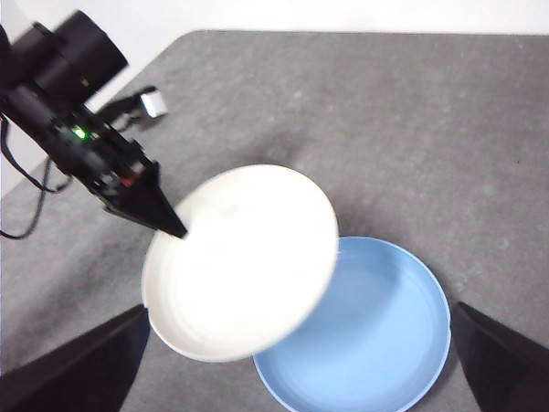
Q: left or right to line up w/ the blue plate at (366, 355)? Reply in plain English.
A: Should be right.
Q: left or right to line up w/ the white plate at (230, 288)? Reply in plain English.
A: Should be left.
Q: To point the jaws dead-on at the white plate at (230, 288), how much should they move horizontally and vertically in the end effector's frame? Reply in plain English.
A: Move 67mm left and 134mm down.
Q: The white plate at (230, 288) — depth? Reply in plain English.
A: 396mm, roughly.
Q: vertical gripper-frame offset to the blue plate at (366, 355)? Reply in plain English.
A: That's 202mm down, gripper frame.
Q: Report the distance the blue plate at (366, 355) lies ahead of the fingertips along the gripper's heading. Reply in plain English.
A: 226mm forward.
